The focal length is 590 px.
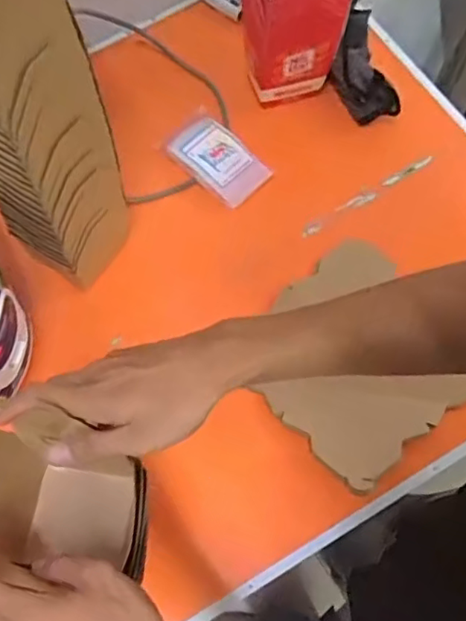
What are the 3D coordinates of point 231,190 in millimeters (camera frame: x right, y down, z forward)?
(-4, -152, 814)

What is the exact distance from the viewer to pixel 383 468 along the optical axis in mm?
647

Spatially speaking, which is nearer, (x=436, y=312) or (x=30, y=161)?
(x=436, y=312)

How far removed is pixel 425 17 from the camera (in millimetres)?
1116

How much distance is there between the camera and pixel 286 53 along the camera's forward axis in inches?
32.06

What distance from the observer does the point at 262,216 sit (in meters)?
0.822

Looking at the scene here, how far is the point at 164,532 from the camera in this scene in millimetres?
631

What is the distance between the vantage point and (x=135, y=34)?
34.54 inches

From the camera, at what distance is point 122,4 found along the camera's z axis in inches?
34.84

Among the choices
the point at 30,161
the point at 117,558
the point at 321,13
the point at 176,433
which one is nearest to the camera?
the point at 176,433

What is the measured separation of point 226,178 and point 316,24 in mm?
203

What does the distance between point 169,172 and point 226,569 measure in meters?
0.513

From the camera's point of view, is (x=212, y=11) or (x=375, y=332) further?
(x=212, y=11)

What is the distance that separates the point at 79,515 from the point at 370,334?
28.6cm

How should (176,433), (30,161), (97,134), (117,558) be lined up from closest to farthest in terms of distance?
1. (176,433)
2. (117,558)
3. (30,161)
4. (97,134)

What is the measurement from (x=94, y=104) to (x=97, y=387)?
28.9 centimetres

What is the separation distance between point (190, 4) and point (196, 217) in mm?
332

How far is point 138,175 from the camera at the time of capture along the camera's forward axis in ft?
2.656

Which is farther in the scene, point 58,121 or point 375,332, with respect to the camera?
point 58,121

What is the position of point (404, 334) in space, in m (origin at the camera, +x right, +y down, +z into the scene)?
(0.113, 0.019, 0.404)

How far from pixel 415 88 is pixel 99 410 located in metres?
0.703

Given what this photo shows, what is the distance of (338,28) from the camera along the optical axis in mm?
791

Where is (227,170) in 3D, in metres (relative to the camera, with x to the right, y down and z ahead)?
(-0.010, -0.179, 0.822)
